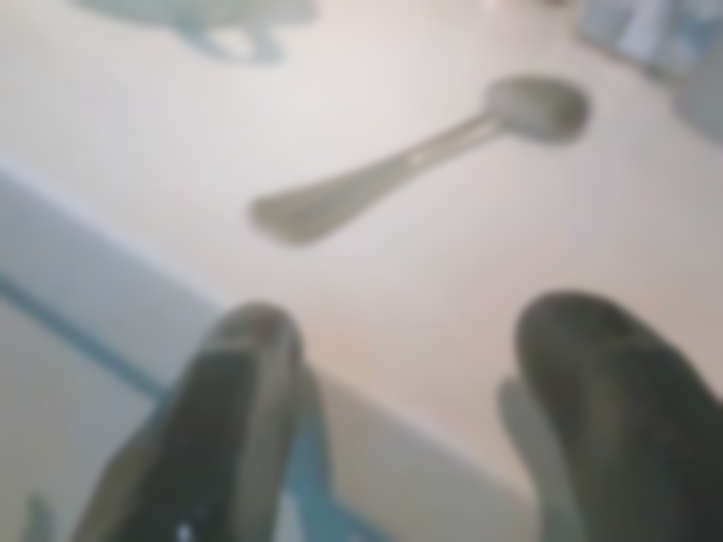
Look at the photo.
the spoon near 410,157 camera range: 198 millimetres.
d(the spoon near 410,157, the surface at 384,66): 82 millimetres.
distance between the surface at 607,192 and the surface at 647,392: 177 millimetres.
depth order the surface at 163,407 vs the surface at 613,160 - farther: The surface at 613,160.
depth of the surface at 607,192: 231 millimetres.
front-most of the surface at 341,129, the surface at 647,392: The surface at 647,392.
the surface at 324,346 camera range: 125 millimetres.
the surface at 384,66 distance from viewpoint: 263 millimetres.
